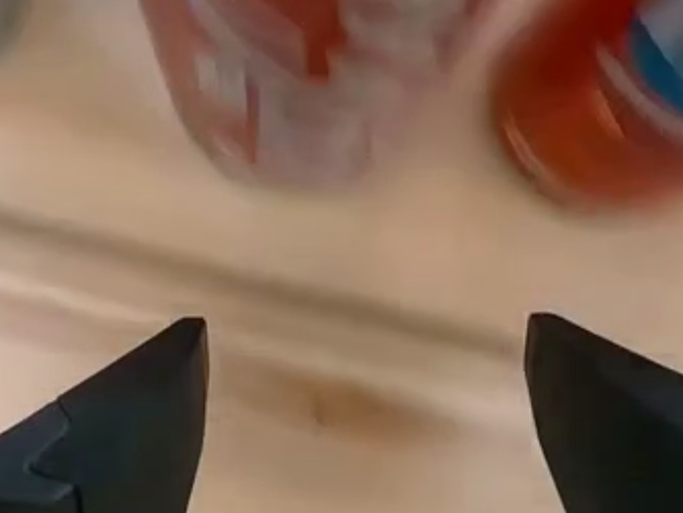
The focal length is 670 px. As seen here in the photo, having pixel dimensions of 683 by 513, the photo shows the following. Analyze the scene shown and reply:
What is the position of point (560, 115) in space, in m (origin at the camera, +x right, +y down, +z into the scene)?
(0.047, -0.030, 0.145)

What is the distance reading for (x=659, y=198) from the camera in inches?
6.14

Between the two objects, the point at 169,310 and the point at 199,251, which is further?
the point at 169,310

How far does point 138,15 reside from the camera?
17.6 centimetres

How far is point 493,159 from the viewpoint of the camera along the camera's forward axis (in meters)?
0.183

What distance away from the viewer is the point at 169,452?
0.083 m

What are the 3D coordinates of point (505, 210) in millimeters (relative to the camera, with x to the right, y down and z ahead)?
(44, -13, 182)

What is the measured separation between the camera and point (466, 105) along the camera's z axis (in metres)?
0.184

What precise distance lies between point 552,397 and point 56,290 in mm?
164

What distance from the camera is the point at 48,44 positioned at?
0.173 meters

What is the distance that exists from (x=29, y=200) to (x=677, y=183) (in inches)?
6.04

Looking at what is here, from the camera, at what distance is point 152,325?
0.209 meters

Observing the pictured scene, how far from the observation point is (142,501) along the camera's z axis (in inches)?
2.92

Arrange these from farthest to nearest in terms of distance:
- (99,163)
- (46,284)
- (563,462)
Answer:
(46,284), (99,163), (563,462)

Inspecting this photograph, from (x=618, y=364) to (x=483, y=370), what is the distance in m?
0.137

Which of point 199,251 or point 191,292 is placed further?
point 191,292

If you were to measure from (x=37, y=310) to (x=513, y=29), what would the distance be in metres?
0.167

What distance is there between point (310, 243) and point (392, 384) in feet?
0.216

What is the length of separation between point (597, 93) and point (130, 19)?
4.77 inches

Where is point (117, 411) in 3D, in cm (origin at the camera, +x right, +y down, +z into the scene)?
(-2.4, 1.7, 7.0)

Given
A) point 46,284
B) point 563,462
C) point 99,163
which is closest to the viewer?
point 563,462

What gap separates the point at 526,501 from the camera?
0.710 feet

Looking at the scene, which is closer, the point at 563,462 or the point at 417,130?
the point at 563,462
